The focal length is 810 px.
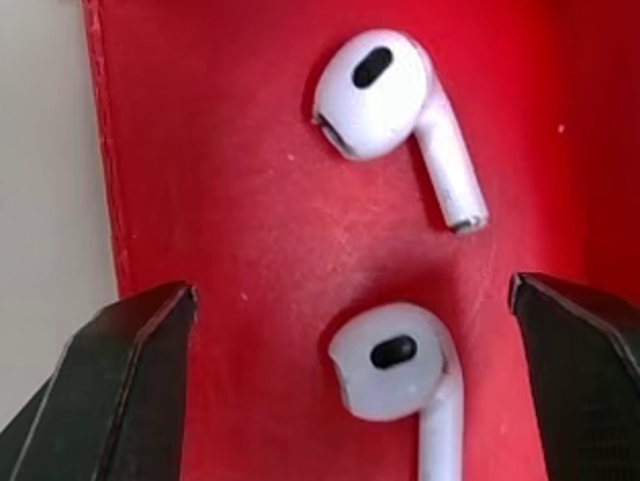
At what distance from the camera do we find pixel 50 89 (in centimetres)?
12.3

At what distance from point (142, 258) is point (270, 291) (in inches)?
0.80

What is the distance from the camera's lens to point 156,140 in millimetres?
123

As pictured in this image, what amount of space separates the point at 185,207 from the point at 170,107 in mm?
15

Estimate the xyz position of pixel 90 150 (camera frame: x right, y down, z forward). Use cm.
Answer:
(-3.5, -1.4, 12.5)

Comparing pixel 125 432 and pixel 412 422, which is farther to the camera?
pixel 412 422

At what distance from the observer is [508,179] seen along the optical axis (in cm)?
12.9

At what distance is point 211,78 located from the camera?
12.3 centimetres

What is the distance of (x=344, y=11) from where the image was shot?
0.410 feet

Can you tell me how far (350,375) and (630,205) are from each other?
47 mm

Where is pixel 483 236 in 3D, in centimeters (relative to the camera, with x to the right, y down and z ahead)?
(2.6, -0.1, 12.9)

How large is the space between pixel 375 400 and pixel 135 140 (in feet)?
0.172

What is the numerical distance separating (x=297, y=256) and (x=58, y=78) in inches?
1.81

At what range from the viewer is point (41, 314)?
0.410 ft

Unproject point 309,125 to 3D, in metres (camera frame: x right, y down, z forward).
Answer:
(-0.002, -0.018, 0.125)

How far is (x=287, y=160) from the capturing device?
12.5 cm

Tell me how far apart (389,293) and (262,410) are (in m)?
0.027

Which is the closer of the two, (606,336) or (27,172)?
(606,336)

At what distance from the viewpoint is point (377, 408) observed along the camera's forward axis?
11.7cm

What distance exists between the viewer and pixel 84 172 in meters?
0.125

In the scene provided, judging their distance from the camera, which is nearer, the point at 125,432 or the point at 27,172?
the point at 125,432
